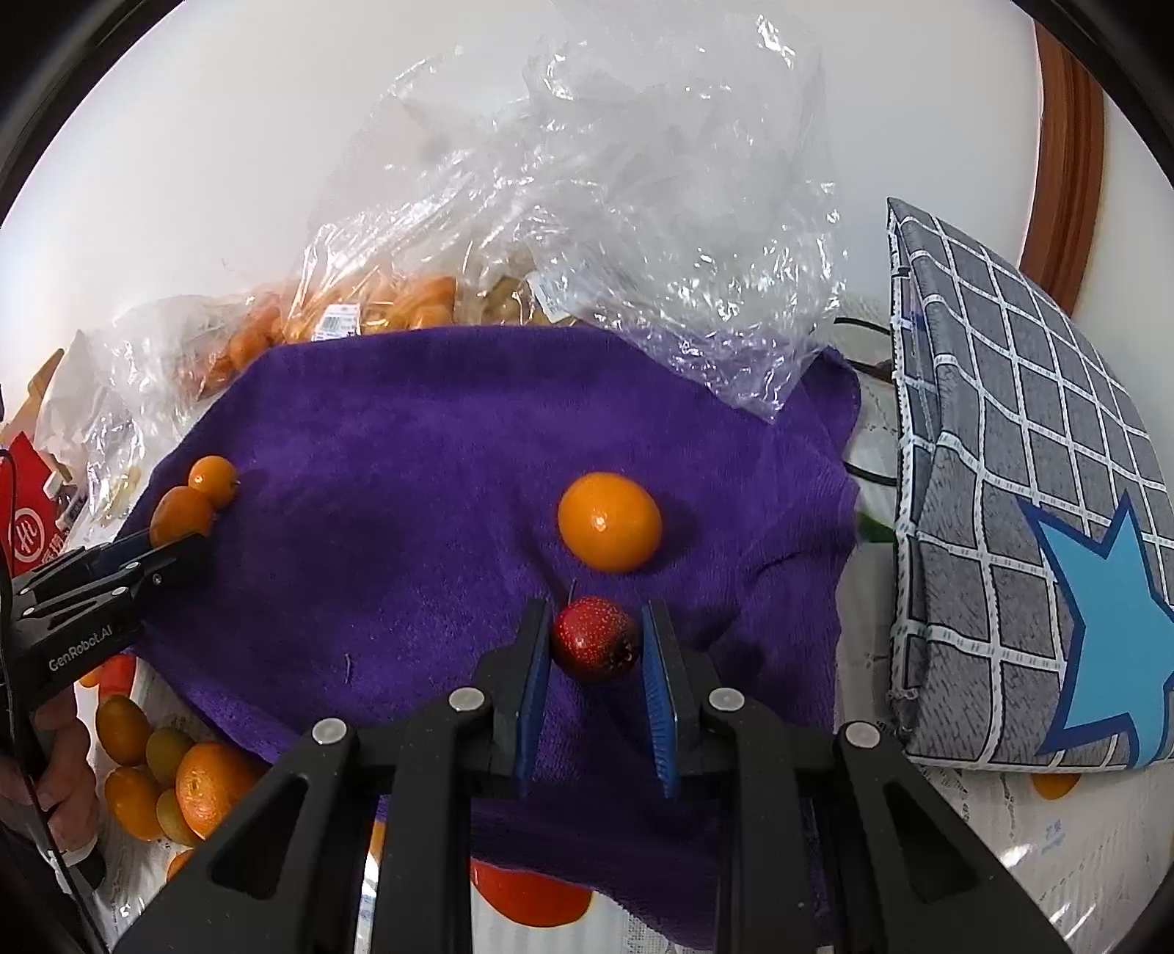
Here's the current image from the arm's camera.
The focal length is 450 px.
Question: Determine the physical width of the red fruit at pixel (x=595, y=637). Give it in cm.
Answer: It's about 2.2 cm across.

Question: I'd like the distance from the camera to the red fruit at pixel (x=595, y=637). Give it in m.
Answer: Looks like 0.107 m.

